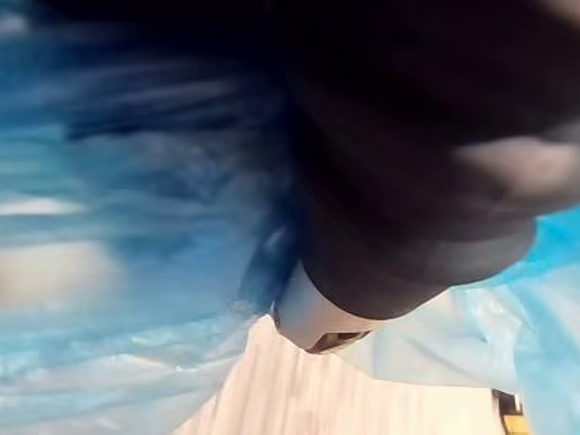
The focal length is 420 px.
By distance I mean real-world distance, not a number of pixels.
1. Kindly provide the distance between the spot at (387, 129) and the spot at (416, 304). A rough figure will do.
0.04 meters.
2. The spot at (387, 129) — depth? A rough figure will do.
0.05 meters.
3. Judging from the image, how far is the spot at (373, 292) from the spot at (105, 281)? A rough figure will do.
0.07 meters.
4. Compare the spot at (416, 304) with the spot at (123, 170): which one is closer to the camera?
The spot at (416, 304).
